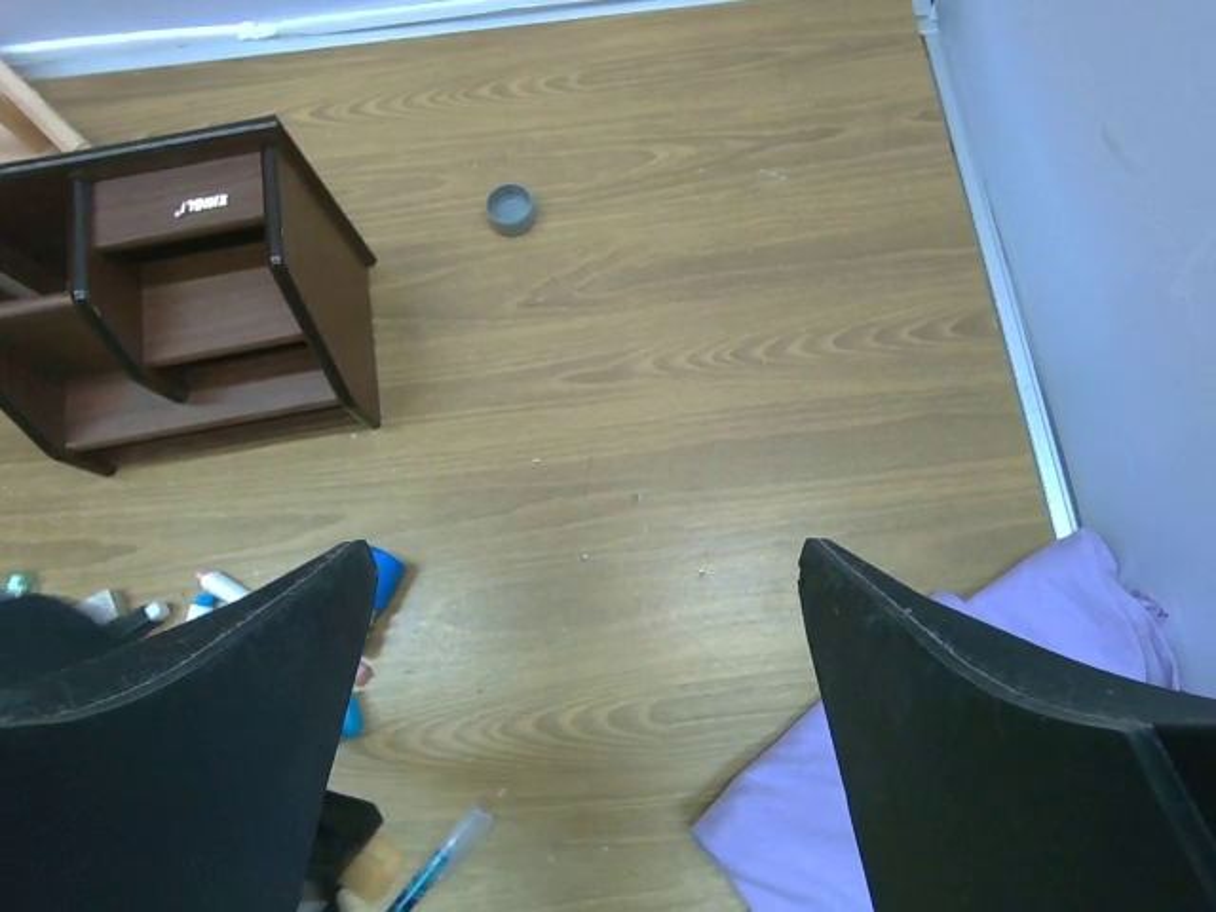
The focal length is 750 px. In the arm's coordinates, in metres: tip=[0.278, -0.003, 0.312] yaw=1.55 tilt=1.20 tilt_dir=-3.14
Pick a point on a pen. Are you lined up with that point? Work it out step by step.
Pen: pixel (462, 836)
Where the gripper would land if lowered vertically: (635, 659)
Offset right in the image ~ -0.096 m
Offset up in the image ~ -0.093 m
Image right, in the arm's axes = (cos(yaw), sin(yaw)) = (cos(1.55), sin(1.55)) = (0.021, 1.000)
Image up, in the arm's axes = (-sin(yaw), cos(yaw)) = (-1.000, 0.021)
Move = offset right * image right + offset up * image up = -0.096 * (0.021, 1.000) + (-0.093) * (-1.000, 0.021) = (0.091, -0.098) m
Target = tip + move = (0.278, -0.003) + (0.091, -0.098) = (0.369, -0.101) m
Length of the move = sqrt(0.091**2 + (-0.098)**2) = 0.134 m
Lined up (within 0.02 m)? 0.134 >= 0.02, so no
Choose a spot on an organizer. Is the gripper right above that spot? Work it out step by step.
Organizer: pixel (183, 274)
Where the gripper would land if lowered vertically: (635, 659)
Offset right in the image ~ -0.249 m
Offset up in the image ~ 0.208 m
Image right, in the arm's axes = (cos(yaw), sin(yaw)) = (cos(1.55), sin(1.55)) = (0.021, 1.000)
Image up, in the arm's axes = (-sin(yaw), cos(yaw)) = (-1.000, 0.021)
Move = offset right * image right + offset up * image up = -0.249 * (0.021, 1.000) + 0.208 * (-1.000, 0.021) = (-0.213, -0.245) m
Target = tip + move = (0.278, -0.003) + (-0.213, -0.245) = (0.065, -0.248) m
Length of the move = sqrt((-0.213)**2 + (-0.245)**2) = 0.325 m
Lined up (within 0.02 m)? 0.325 >= 0.02, so no
